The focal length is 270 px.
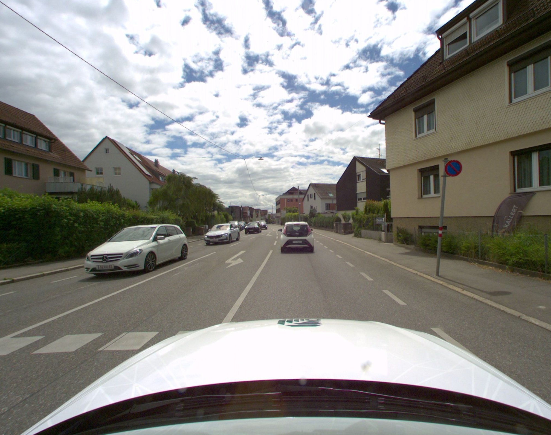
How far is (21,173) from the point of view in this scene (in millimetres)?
23191

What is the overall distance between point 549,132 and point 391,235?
28.3ft

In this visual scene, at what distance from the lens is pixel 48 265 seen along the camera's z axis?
11381 mm

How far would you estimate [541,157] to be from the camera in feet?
25.7

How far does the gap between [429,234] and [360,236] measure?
9.79 metres

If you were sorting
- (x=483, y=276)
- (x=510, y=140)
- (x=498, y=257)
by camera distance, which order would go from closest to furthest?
(x=483, y=276) → (x=498, y=257) → (x=510, y=140)

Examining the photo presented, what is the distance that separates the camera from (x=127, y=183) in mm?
39210

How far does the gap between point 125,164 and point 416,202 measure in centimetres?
3917

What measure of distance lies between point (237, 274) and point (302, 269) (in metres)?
1.92

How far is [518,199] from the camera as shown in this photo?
8.01 m

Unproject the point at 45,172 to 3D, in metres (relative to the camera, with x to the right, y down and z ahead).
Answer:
(-19.98, -3.89, 24.99)

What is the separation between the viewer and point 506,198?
8334 mm

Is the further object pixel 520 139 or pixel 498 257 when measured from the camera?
pixel 520 139

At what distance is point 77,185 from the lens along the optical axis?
25.2 meters

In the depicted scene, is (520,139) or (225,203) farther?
(225,203)

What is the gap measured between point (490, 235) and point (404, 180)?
600 cm

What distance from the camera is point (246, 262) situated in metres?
9.75

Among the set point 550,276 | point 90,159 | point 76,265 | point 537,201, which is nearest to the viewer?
point 550,276

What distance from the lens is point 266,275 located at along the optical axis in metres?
7.33

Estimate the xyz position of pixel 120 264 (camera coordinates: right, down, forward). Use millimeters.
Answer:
(-4624, 1405, 8420)

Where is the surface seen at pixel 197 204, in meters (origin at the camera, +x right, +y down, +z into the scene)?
(-9.33, -1.59, 33.14)

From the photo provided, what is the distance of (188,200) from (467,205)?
2516 centimetres

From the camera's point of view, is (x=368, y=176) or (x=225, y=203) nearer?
(x=368, y=176)
